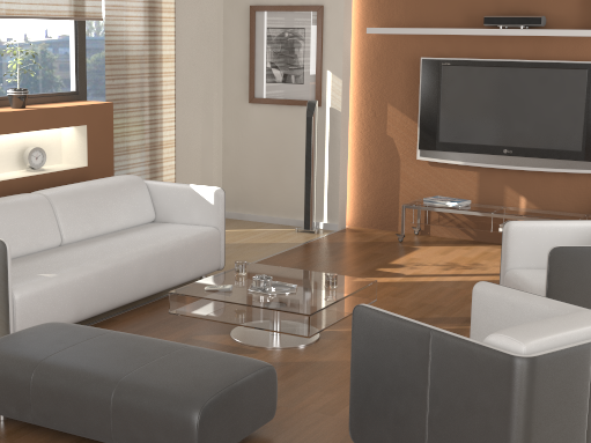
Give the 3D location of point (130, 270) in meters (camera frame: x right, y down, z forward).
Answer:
(-1.03, 0.30, 6.38)

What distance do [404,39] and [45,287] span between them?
4469 millimetres

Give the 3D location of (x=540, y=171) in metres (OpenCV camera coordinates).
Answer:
(2.03, -0.41, 8.59)

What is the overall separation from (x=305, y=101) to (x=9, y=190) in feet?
10.2

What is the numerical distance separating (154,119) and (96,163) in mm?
934

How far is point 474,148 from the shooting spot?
8.72 meters

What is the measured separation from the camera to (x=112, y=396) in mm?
4197

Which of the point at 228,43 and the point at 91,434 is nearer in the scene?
the point at 91,434

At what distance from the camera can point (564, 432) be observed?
3777mm

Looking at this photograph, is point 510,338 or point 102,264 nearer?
point 510,338

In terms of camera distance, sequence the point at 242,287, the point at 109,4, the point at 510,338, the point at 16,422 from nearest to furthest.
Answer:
1. the point at 510,338
2. the point at 16,422
3. the point at 242,287
4. the point at 109,4

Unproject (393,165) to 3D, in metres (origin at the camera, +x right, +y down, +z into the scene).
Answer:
(0.87, -0.50, 9.19)

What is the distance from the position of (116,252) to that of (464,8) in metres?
3.94

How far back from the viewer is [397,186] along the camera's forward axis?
9208 mm

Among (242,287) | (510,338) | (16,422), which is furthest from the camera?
(242,287)

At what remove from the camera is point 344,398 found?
16.5 feet

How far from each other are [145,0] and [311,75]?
1663 mm

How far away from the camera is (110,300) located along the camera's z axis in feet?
20.4

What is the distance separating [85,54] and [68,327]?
3721mm

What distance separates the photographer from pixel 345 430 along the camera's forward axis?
463 centimetres

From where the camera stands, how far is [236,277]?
6.19m

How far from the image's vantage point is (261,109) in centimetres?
944

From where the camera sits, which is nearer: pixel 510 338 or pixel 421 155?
pixel 510 338
